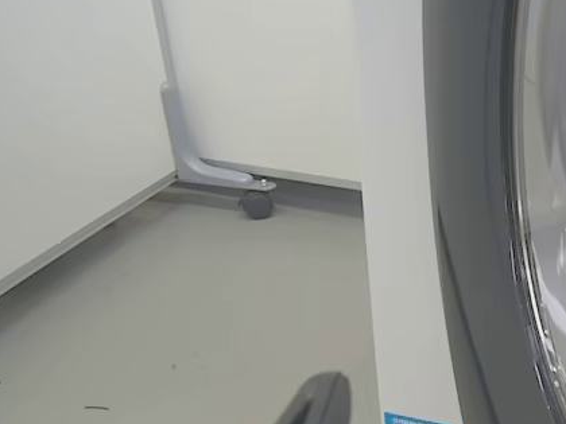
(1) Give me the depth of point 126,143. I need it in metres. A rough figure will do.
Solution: Somewhere near 1.20 m.
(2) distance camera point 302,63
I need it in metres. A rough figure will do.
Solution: Estimated at 1.10 m.
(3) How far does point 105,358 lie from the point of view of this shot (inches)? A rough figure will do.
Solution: Looks like 35 in.
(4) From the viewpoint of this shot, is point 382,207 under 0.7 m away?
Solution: Yes.
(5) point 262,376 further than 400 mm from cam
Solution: Yes.
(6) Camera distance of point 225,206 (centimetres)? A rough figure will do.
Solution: 123 cm, roughly.
